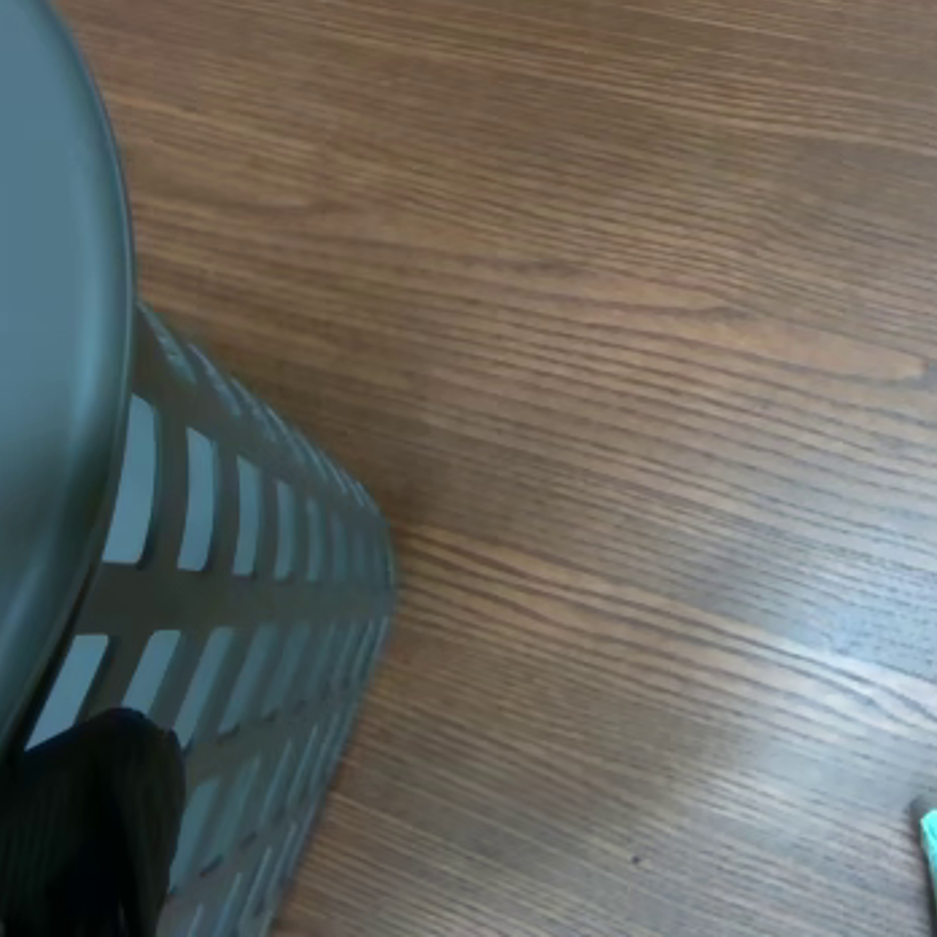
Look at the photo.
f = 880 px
What is the depth value of the grey slotted laundry basket at x=49, y=537 (inches)?
Answer:
The camera is 3.2 inches from the grey slotted laundry basket at x=49, y=537.
How far vertically does the grey slotted laundry basket at x=49, y=537 sit from the gripper's forward line, in the gripper's own frame (inches)?
Answer:
Go 1.2 inches up.
How far left/right must the TCP travel to sit in line with the grey slotted laundry basket at x=49, y=537 (inches)?
Answer:
It's 2.0 inches to the left.
